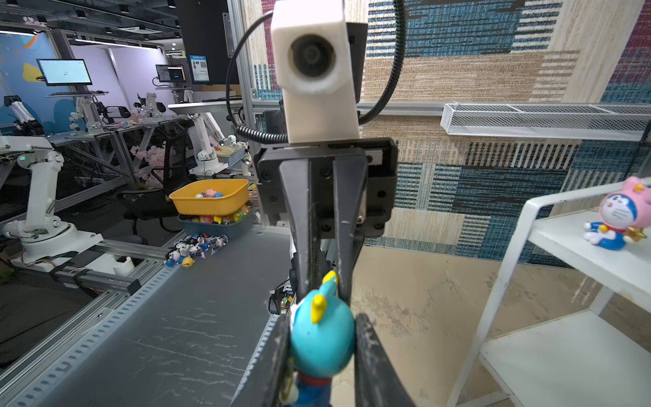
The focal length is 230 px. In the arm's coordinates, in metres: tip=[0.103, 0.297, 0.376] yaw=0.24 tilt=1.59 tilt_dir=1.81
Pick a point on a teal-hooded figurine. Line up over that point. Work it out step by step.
Teal-hooded figurine: at (322, 334)
Going straight down, the gripper lands at: (319, 331)
Gap right in the image ≈ 0.002 m
Gap up in the image ≈ -0.011 m
Image right, in the arm's axes = (cos(yaw), sin(yaw)) = (cos(0.24), sin(0.24)) = (0.971, 0.238)
Image up, in the arm's axes = (-sin(yaw), cos(yaw)) = (-0.238, 0.971)
Move = gap right × image right + gap up × image up = 0.002 × (0.971, 0.238) + (-0.011) × (-0.238, 0.971) = (0.005, -0.010) m
Goal = tip + move = (0.103, 0.297) + (0.005, -0.010) = (0.108, 0.287) m
Length of the move = √(0.005² + (-0.010)²) = 0.011 m
Lined up before the move (within 0.02 m)? 0.011 < 0.02, so yes
